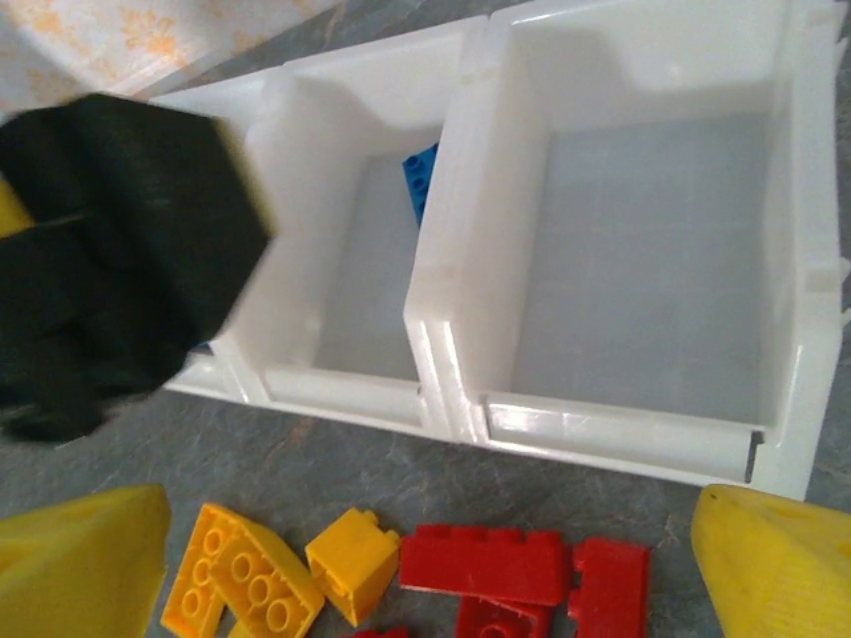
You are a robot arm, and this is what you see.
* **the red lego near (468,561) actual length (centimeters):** 7
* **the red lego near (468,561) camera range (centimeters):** 20
